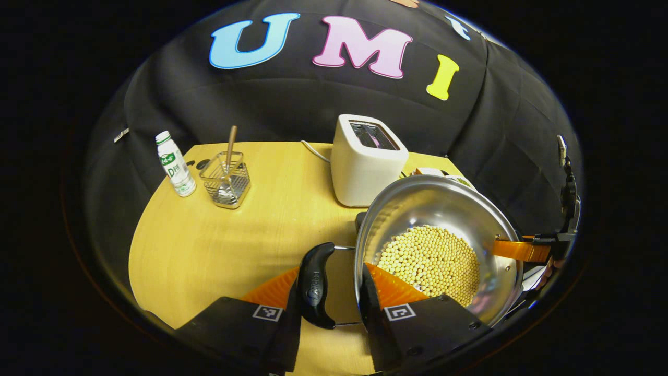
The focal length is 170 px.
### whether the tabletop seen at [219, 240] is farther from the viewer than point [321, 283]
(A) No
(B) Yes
B

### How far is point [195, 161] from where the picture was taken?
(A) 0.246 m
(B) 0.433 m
B

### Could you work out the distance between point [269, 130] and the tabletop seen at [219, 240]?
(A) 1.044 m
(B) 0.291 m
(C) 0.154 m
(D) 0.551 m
D

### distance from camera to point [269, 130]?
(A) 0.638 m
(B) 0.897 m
A

